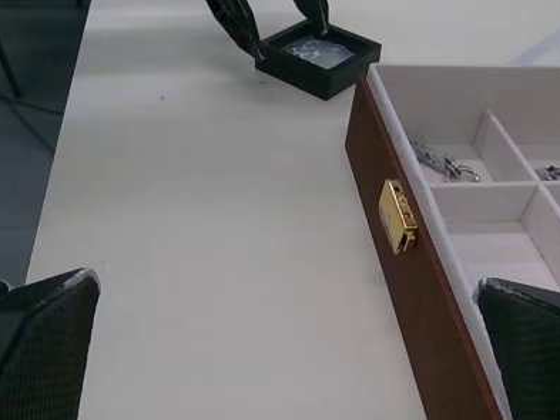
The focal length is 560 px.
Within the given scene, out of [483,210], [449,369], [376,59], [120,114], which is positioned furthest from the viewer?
[376,59]

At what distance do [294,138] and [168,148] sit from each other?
0.081 m

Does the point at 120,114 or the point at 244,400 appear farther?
the point at 120,114

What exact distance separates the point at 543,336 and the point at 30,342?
2.84 inches

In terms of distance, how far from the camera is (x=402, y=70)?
1.062ft

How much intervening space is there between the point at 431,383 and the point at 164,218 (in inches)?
6.27

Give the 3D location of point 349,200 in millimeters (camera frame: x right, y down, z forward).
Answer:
(39, -5, 324)

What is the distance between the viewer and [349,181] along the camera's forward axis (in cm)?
33.7

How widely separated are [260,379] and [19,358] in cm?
17.7

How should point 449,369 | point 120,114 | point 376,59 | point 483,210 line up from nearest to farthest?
point 449,369 < point 483,210 < point 120,114 < point 376,59

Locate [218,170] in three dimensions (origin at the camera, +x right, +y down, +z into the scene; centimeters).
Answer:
(-3.7, -2.3, 33.5)

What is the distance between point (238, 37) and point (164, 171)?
114 millimetres

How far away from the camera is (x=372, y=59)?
430 mm

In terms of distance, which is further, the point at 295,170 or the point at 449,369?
the point at 295,170

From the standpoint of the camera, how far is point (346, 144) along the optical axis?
35.2 cm

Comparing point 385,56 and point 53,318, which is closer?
point 53,318

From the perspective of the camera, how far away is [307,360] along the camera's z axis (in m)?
0.241

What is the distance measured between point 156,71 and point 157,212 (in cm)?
15.7

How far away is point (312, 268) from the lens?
281 mm

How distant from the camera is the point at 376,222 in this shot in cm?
29.2

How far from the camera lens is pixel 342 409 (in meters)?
0.225

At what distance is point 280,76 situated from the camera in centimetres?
41.9

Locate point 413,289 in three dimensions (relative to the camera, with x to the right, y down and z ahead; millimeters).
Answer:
(57, 35, 241)
